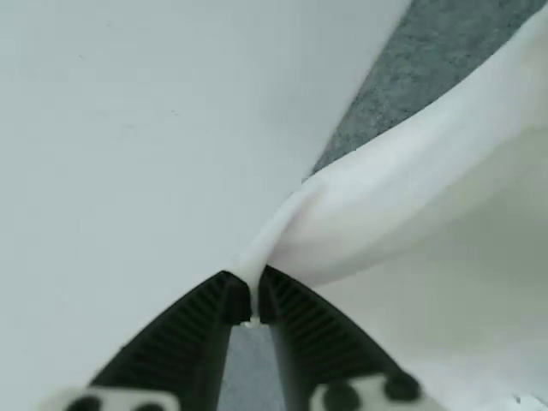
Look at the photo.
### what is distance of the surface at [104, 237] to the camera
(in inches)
11.9

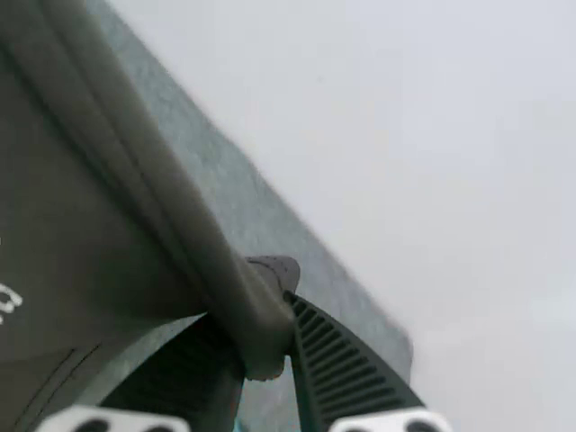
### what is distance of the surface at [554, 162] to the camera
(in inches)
16.2

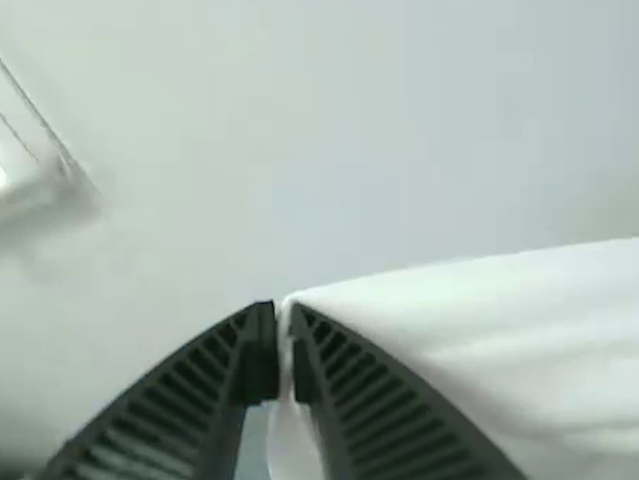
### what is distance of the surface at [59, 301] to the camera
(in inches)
25.4

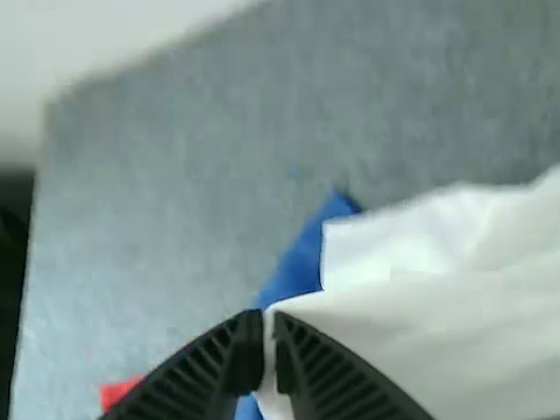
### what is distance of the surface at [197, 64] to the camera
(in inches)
20.0

